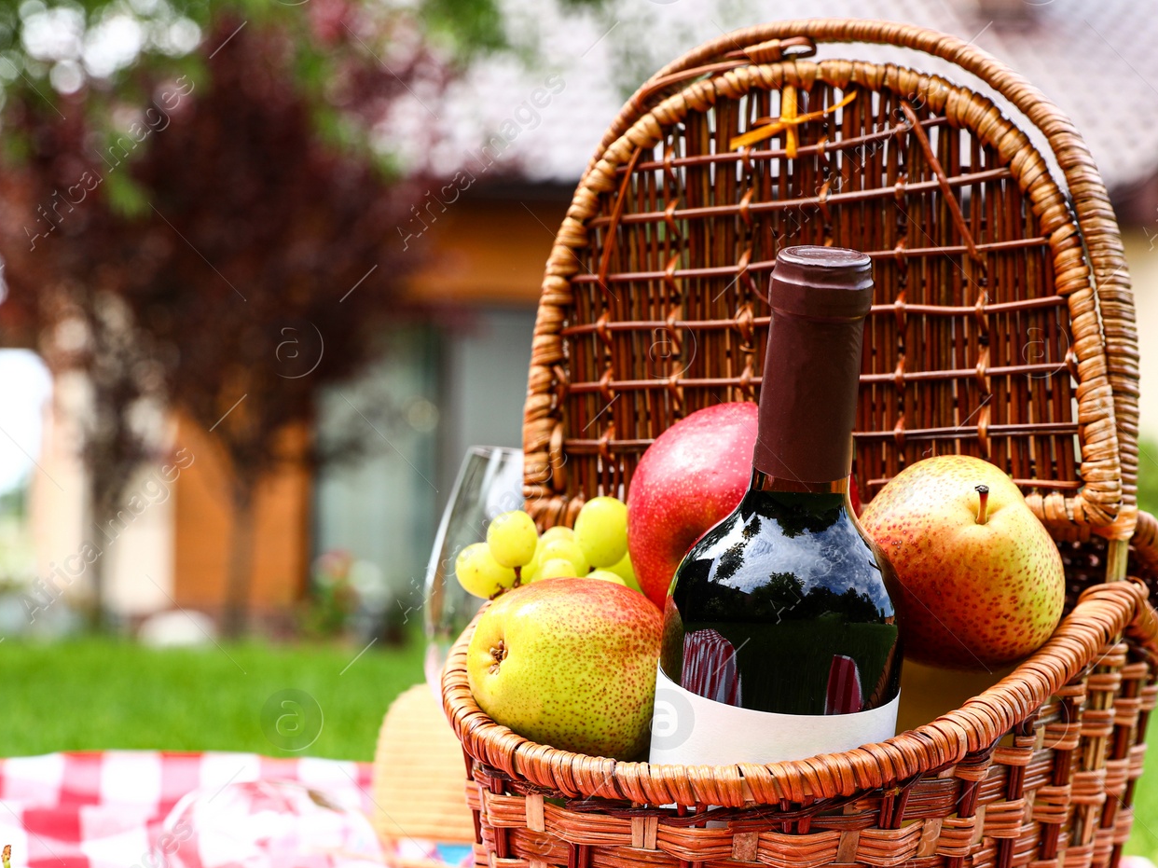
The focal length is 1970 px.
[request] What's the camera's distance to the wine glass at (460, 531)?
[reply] 815 millimetres
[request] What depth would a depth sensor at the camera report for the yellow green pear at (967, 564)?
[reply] 655 millimetres
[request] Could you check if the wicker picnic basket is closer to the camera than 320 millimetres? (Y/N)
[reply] N
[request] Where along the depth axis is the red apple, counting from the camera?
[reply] 688 millimetres
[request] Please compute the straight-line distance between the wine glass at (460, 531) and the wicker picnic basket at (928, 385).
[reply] 199 millimetres
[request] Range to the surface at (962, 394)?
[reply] 739 millimetres
